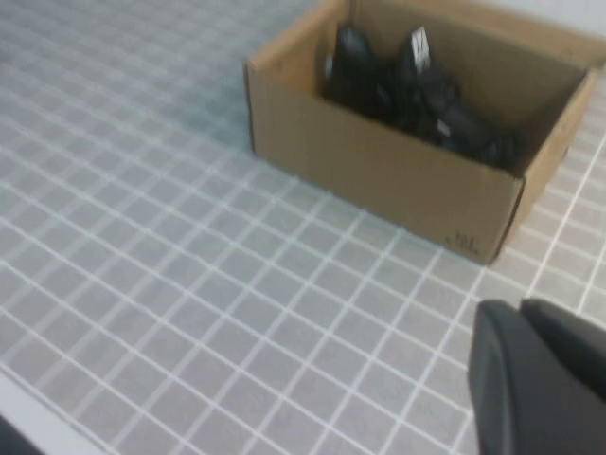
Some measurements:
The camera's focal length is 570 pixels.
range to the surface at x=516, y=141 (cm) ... 68
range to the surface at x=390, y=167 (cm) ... 60
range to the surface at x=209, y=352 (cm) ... 54
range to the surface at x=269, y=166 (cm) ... 70
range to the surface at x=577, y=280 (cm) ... 59
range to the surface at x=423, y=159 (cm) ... 56
